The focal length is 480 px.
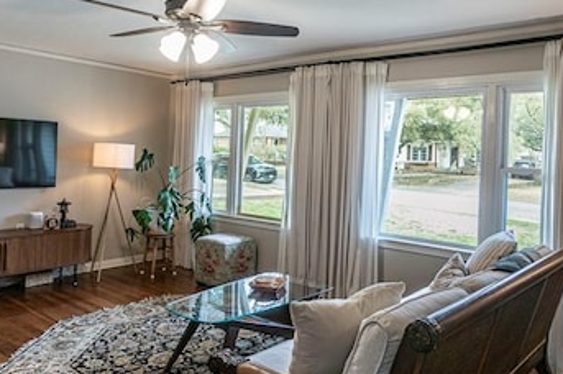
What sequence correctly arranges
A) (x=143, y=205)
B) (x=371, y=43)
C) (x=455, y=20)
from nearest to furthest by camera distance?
(x=455, y=20) < (x=371, y=43) < (x=143, y=205)

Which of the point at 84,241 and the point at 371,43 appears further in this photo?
the point at 84,241

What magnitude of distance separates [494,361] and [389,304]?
2.42 ft

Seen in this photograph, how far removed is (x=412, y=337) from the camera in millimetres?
1469

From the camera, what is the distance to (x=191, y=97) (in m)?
6.25

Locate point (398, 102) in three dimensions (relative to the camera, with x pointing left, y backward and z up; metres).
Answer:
(-1.09, -4.33, 0.79)

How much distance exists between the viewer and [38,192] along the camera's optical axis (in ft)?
18.2

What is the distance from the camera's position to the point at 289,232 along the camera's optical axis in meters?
5.08

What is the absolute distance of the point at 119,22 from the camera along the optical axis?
408 centimetres

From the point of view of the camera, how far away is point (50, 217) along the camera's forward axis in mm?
5590

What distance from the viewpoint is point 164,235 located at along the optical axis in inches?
230

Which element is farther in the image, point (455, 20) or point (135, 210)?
point (135, 210)

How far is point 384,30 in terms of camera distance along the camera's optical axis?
3876mm

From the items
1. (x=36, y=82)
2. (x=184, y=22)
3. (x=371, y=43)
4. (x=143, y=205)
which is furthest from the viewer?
(x=143, y=205)

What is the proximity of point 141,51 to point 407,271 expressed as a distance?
11.6 feet

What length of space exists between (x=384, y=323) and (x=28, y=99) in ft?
16.6

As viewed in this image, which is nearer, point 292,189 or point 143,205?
point 292,189

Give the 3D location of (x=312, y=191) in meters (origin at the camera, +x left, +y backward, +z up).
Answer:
(-0.33, -4.81, -0.03)

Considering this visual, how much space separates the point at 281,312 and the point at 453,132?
210 centimetres

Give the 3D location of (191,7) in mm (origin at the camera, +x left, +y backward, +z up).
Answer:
(524, -2789, 1061)

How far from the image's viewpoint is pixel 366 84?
14.4 feet

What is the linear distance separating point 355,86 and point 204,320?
2.56 m

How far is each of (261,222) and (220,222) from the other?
0.73 metres
